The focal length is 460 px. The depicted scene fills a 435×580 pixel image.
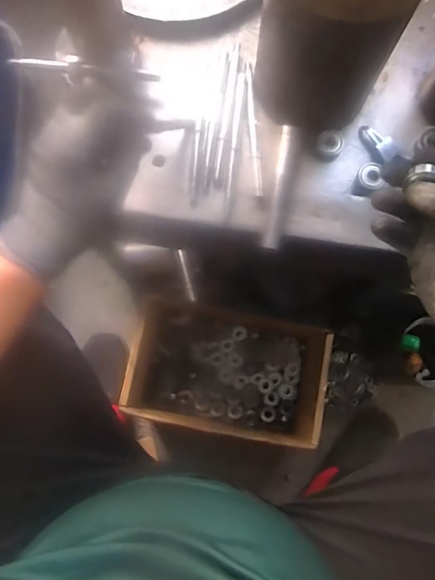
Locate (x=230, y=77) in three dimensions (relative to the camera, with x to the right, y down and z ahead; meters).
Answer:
(0.015, -0.236, 0.510)

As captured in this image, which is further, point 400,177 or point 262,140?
point 262,140

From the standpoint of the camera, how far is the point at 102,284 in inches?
35.36

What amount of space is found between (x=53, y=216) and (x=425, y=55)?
0.461 m

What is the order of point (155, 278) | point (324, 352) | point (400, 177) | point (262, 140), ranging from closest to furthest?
1. point (400, 177)
2. point (262, 140)
3. point (324, 352)
4. point (155, 278)

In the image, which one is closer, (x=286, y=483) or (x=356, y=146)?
(x=356, y=146)

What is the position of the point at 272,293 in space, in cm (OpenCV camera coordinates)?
(10.2, 0.6, 85.9)

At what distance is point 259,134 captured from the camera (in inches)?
19.81

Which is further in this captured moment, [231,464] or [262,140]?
[231,464]

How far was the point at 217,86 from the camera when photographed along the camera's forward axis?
0.509m

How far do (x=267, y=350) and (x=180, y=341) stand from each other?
160 mm

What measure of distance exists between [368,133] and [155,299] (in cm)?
46.2

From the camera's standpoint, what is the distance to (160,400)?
2.713 ft

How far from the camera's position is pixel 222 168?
501 millimetres

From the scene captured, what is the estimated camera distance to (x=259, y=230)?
48.2 centimetres

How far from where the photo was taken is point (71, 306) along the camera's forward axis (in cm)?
89.8

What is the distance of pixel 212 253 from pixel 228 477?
42.1 cm

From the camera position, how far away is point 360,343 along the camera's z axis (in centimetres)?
84.3

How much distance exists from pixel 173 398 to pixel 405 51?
632 millimetres

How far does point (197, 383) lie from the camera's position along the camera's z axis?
0.837 metres

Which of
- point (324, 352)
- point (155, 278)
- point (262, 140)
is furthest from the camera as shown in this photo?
point (155, 278)

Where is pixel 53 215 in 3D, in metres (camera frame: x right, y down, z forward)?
(-0.134, -0.061, 0.376)
